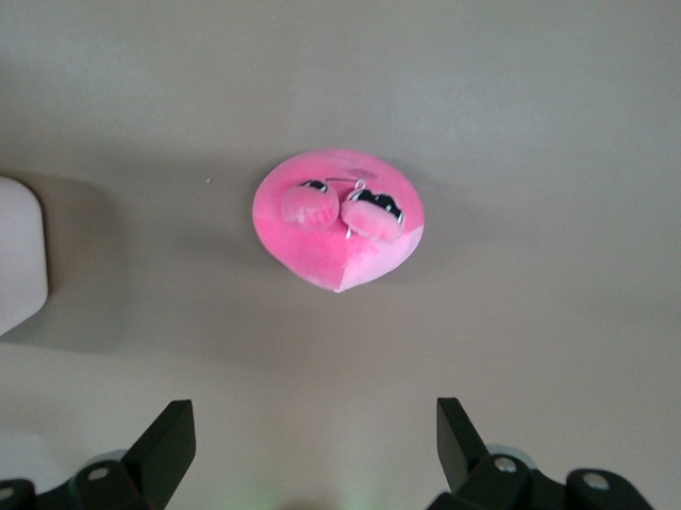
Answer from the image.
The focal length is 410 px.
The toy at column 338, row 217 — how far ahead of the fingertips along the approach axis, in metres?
0.213 m
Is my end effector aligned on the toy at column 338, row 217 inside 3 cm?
no
